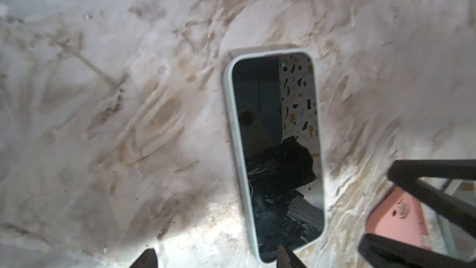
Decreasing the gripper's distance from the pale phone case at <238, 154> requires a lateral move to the right.
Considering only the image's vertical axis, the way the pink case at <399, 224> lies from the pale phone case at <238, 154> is down.
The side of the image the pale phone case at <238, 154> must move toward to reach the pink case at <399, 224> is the right.
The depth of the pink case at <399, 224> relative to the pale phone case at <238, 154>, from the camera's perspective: farther.
